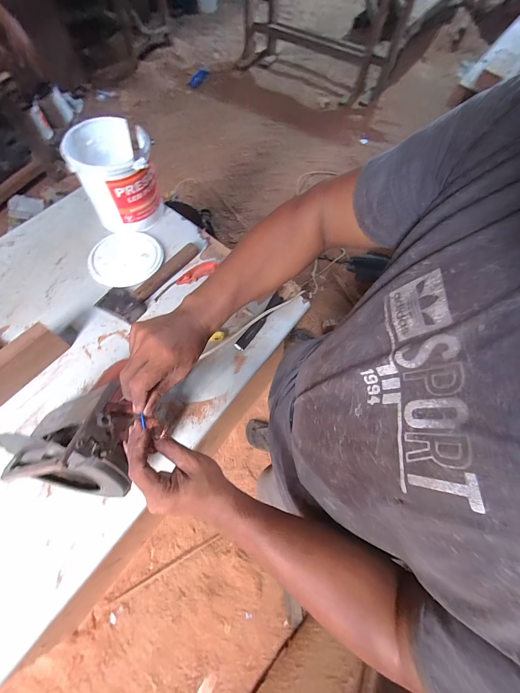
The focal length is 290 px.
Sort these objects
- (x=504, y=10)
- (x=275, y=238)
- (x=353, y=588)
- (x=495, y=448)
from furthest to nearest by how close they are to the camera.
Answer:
(x=504, y=10), (x=275, y=238), (x=353, y=588), (x=495, y=448)

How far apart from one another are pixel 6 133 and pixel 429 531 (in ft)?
7.417

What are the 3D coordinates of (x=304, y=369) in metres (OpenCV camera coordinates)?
(0.067, 0.034, 0.446)

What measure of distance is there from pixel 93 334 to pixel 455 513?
689mm

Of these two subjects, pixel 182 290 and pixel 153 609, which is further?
pixel 153 609

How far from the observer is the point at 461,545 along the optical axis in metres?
0.190

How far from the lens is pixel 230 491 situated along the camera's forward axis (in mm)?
367

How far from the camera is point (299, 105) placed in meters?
2.247

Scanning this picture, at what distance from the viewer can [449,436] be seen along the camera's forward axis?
204 millimetres

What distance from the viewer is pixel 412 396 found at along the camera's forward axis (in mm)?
242

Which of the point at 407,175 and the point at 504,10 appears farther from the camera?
the point at 504,10

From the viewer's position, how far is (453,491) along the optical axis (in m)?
0.194

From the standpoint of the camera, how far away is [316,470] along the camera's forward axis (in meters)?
0.367

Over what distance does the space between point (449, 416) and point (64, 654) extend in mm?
1443

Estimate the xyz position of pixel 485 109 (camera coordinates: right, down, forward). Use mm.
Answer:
(166, -176, 212)

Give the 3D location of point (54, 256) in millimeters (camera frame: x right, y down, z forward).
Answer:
(-519, -228, 694)

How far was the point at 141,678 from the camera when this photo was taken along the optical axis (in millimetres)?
986

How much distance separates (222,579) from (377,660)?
1.037 meters

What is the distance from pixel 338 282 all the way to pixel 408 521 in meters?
1.413

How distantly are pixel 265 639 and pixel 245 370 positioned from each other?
1.052 m

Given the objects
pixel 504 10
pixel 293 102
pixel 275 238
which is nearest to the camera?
pixel 275 238

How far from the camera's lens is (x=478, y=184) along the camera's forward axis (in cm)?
21.0

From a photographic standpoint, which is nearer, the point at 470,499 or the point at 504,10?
the point at 470,499
